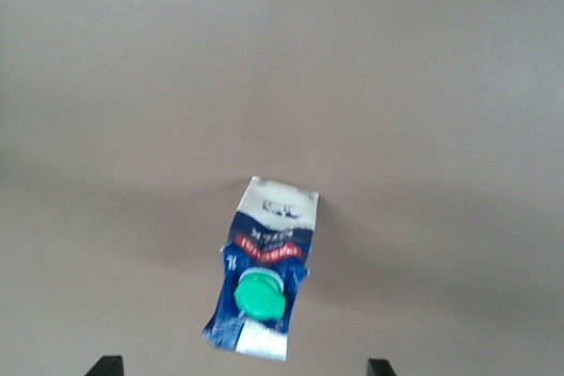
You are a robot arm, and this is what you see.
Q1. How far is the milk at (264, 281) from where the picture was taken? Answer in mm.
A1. Roughly 266 millimeters.

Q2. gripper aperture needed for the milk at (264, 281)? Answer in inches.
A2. Roughly 2.2 inches.

